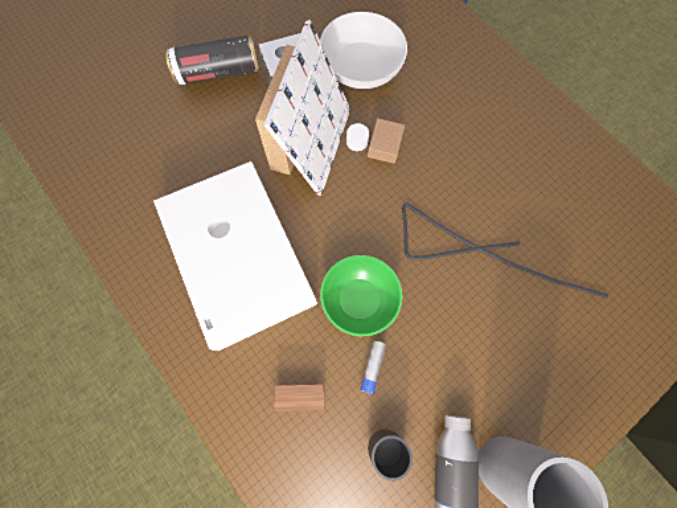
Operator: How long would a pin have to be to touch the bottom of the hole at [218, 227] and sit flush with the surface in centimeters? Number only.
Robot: 2.1
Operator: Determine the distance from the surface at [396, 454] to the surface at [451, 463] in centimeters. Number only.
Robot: 7.1
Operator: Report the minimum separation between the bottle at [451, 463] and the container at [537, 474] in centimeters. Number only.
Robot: 0.8
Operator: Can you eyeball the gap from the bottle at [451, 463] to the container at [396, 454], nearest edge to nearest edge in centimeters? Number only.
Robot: 3.5
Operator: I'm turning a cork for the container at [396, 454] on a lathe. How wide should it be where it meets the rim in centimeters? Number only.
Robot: 4.0
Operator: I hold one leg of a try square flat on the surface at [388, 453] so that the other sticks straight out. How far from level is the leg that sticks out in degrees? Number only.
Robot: 90
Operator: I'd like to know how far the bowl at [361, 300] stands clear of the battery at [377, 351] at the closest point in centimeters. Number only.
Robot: 1.4
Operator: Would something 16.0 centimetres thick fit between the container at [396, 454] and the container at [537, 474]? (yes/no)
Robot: No
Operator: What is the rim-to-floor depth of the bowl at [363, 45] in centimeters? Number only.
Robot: 3.7
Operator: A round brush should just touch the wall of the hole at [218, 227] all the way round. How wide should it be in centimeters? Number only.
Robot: 3.0
